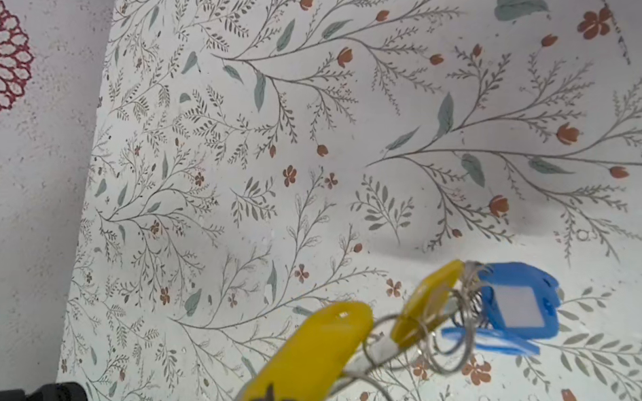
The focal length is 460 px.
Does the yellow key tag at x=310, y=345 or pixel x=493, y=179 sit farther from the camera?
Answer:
pixel x=493, y=179
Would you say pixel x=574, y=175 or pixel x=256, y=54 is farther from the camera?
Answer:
pixel x=256, y=54
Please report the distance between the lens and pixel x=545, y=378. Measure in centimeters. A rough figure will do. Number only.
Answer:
27
